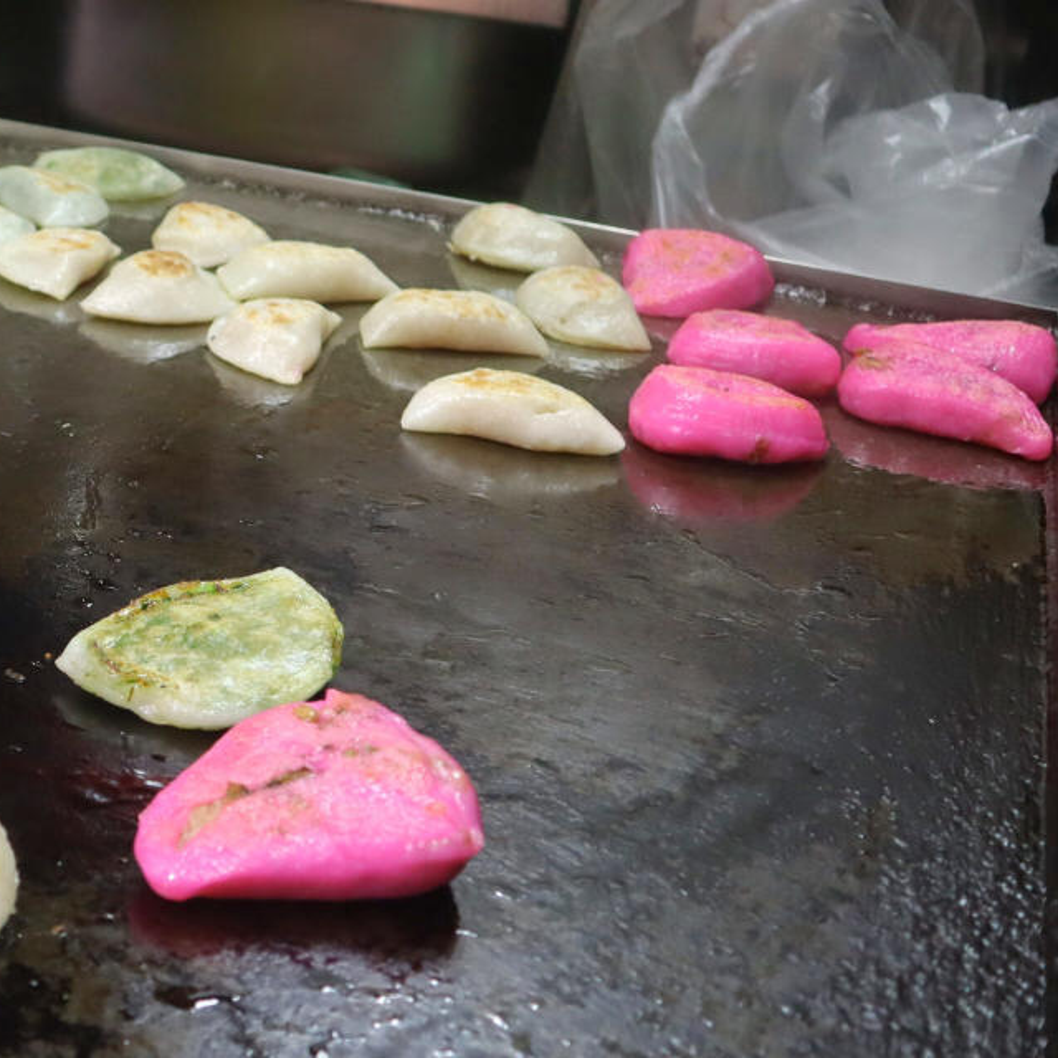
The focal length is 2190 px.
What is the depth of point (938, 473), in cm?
87.8
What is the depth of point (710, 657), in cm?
72.7
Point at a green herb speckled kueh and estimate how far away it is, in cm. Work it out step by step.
Pixel: (209, 650)
Edges: (60, 670), (341, 630)
Size in pixels = √((341 − 60)² + (670 − 630)²) = 284 px
Real size ≈ 8.9 cm
Distance = focal length × real size / size in pixels = 2190 × 8.9 / 284 = 68.6 cm
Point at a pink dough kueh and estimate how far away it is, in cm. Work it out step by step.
Pixel: (311, 810)
Edges: (136, 830), (476, 794)
Size in pixels = √((476 − 136)² + (830 − 794)²) = 342 px
Real size ≈ 9.4 cm
Distance = focal length × real size / size in pixels = 2190 × 9.4 / 342 = 60.2 cm
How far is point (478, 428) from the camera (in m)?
0.860
